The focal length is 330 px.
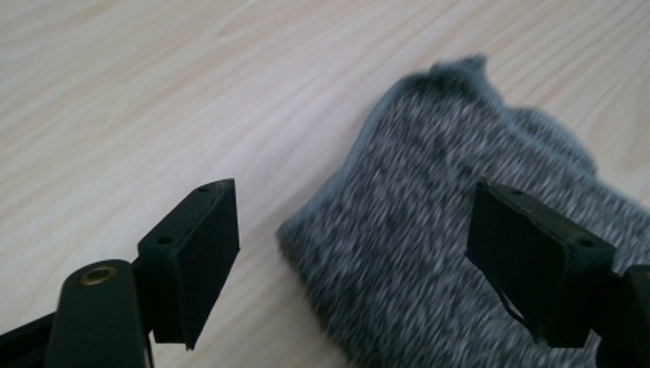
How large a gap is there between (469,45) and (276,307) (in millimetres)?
172

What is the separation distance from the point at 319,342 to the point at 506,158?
12.3 cm

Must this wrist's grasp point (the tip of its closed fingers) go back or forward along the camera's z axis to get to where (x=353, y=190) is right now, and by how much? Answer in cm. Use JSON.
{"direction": "forward", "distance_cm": 4.2}

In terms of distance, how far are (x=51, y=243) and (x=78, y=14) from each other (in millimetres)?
129

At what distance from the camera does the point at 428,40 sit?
187 millimetres

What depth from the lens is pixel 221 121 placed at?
169 mm

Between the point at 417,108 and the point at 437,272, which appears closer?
the point at 437,272

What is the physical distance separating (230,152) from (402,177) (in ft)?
0.277

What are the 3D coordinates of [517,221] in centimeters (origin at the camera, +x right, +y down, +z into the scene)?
(4.6, 0.9, 7.9)

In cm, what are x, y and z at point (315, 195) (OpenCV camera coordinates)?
(-0.5, 0.5, 15.8)

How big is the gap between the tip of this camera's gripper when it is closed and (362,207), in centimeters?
3.9

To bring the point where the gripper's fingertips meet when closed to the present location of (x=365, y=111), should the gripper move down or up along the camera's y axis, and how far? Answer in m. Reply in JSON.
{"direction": "up", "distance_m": 0.045}

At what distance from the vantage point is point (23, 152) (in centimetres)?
16.2

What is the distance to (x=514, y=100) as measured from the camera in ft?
0.580

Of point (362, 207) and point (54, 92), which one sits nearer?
point (362, 207)

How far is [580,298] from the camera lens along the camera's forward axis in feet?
0.218

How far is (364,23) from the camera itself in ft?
0.622

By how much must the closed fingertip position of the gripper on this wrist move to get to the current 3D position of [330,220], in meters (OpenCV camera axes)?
(-0.007, 0.009, 0.037)

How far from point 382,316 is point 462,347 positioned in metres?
0.035

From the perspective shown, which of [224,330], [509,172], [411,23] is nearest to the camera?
[224,330]

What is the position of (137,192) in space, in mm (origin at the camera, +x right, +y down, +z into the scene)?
(-89, 4, 157)

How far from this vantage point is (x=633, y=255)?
0.466 ft

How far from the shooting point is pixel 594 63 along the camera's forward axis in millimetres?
185

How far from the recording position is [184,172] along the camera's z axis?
161 millimetres

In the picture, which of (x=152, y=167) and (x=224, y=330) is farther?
(x=152, y=167)

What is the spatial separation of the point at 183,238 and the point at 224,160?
9.9 centimetres

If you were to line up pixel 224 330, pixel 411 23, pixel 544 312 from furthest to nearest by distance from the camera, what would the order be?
pixel 411 23 > pixel 224 330 > pixel 544 312
